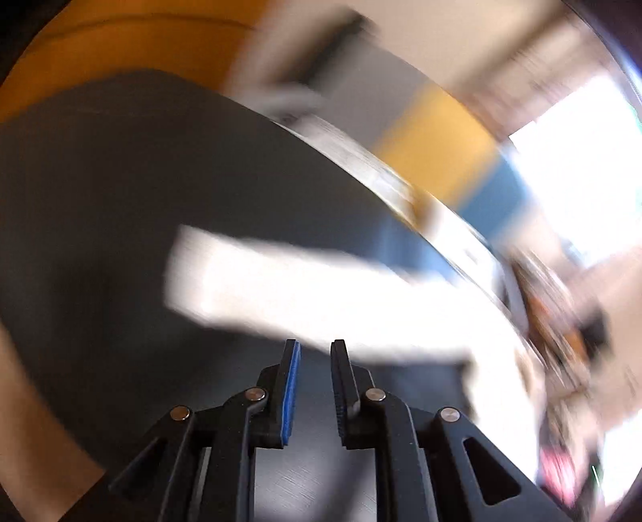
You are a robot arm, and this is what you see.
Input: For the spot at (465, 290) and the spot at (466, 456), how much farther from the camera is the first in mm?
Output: 434 mm
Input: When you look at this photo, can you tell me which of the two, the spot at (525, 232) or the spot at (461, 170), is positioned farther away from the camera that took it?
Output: the spot at (525, 232)
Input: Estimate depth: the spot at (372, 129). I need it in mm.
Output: 1073 mm
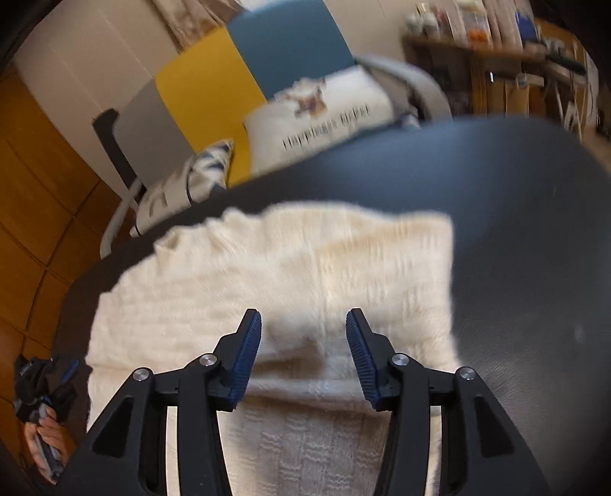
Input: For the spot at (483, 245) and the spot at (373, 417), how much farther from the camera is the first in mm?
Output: 44 mm
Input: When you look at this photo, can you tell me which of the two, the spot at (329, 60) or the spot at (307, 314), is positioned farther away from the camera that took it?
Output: the spot at (329, 60)
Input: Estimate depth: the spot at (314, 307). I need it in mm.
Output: 175 mm
